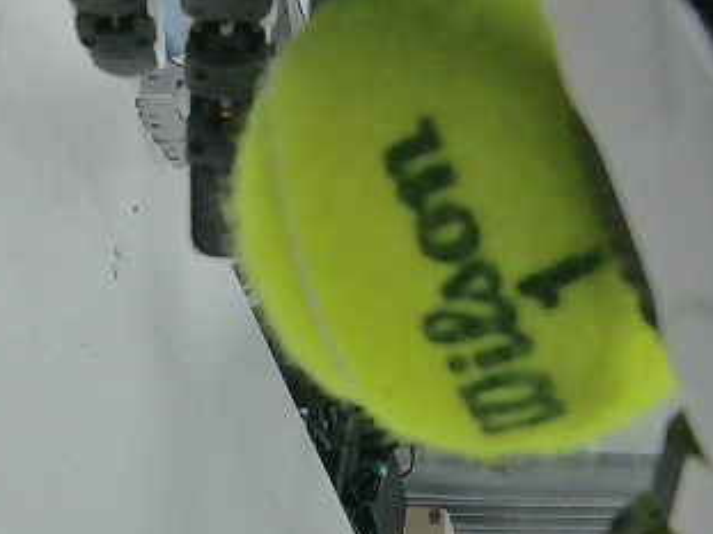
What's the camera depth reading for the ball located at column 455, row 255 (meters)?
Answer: 0.10 metres
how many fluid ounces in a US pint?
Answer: 16 fluid ounces
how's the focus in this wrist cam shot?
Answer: It's a bit soft overall, but the large printed lettering is still readable.
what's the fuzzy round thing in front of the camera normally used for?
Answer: It's a tennis ball, normally hit back and forth with rackets in a game of tennis.
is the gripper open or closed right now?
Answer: I can't tell for sure, because the view doesn't show clearly how its parts are positioned.
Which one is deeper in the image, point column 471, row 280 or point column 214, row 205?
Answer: Point column 214, row 205
